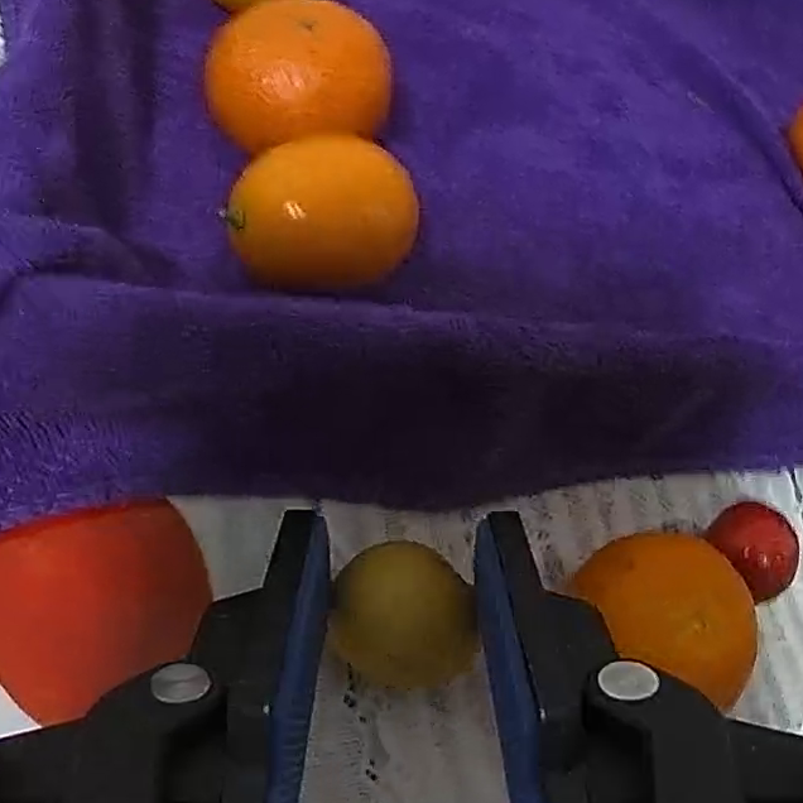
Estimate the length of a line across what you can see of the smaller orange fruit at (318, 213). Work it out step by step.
True span ≈ 3.7 cm
Endpoints: (225, 213), (418, 213)
Span in pixels = 418 − 225 = 193 px
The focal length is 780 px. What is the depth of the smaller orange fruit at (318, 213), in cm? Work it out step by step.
Depth = focal length × true span ÷ span in pixels = 780 × 3.7 ÷ 193 = 15.0 cm
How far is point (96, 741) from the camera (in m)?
0.07
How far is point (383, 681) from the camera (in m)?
0.12
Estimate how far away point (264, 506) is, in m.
0.14
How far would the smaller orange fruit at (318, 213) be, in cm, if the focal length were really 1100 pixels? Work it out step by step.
Depth = focal length × true span ÷ span in pixels = 1100 × 3.7 ÷ 193 = 21.1 cm
